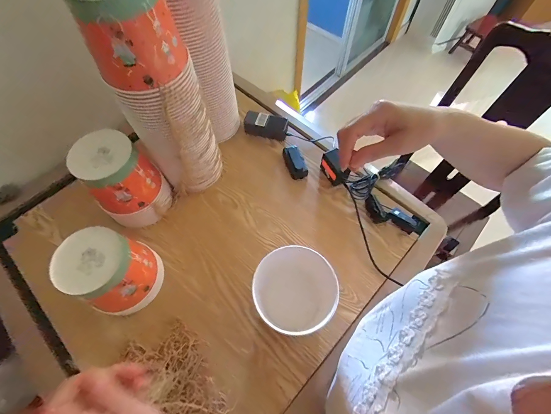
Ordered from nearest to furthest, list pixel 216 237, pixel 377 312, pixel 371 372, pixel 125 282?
pixel 371 372
pixel 377 312
pixel 125 282
pixel 216 237

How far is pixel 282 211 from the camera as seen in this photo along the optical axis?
722 millimetres

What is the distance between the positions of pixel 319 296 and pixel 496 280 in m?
0.404

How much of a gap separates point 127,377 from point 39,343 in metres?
0.492

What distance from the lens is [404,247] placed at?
0.685m

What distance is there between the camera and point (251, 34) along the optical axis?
1547 millimetres

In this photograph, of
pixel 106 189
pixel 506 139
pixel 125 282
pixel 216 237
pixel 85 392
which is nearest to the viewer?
pixel 85 392

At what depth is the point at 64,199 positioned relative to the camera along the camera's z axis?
0.744m

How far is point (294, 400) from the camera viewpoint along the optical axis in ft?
1.773

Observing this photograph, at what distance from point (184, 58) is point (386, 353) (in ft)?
1.813

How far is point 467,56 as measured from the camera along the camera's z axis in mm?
2160

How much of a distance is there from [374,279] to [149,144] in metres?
0.606

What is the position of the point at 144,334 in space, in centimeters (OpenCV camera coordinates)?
(-28.1, 27.3, 58.2)

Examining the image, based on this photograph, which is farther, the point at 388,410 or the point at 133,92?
the point at 133,92

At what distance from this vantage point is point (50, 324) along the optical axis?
1.976 feet

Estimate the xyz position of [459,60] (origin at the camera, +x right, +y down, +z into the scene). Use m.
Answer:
(1.484, -1.185, 2.191)

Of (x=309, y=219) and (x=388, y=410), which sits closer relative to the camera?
(x=388, y=410)

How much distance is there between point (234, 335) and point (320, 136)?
61.1 cm

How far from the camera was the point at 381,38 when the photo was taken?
2.284m

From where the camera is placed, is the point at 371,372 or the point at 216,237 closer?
the point at 371,372

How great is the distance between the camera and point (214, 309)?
0.615 m

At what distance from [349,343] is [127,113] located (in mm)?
603

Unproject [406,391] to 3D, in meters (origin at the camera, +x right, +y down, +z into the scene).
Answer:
(0.119, 0.168, 0.247)
